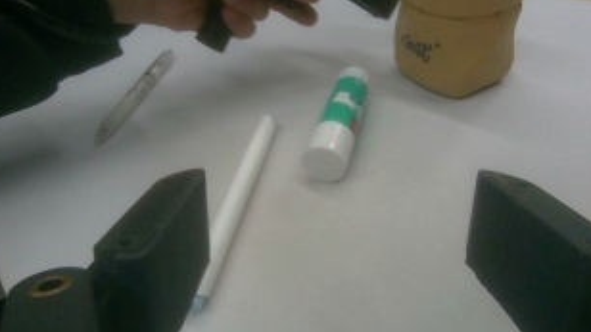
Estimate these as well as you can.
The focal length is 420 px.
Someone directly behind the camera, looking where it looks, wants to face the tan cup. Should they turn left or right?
right
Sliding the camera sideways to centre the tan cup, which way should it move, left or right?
right
